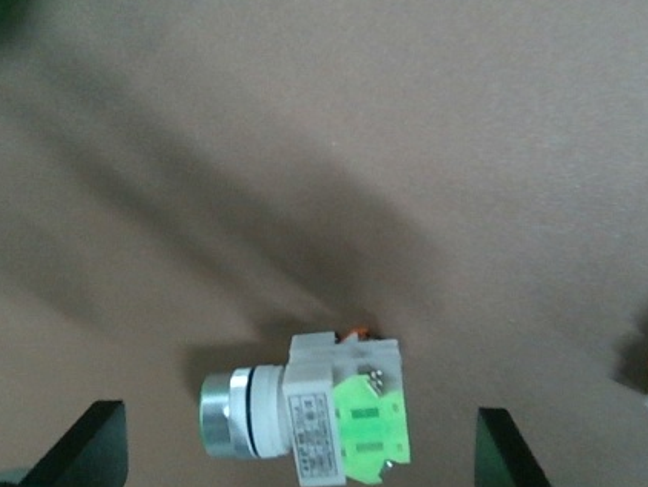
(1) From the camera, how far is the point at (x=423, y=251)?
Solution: 0.185 meters
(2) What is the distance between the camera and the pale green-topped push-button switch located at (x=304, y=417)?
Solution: 0.175 meters
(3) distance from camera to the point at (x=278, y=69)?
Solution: 0.168 meters
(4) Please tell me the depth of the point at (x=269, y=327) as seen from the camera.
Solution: 0.197 meters
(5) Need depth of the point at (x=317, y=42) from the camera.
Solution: 0.165 meters
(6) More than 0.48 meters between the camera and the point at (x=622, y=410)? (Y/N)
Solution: N
